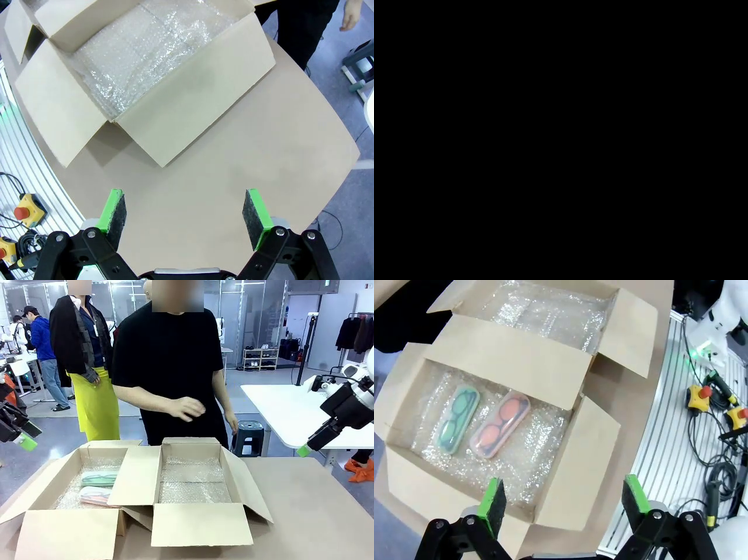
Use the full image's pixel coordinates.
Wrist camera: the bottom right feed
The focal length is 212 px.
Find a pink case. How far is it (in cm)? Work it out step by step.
Pixel: (499, 425)
Opposite edges: (488, 415), (511, 433)
Apparent span = √((511 − 488)² + (433 − 415)²) = 29 px
True span ≈ 6.6 cm
Depth = focal length × true span / apparent span = 212 × 6.6 / 29 = 48.2 cm
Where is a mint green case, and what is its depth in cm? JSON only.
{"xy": [457, 419], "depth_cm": 44.8}
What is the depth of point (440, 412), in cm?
45.8
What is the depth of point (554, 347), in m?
0.41
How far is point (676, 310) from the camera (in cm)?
165.5
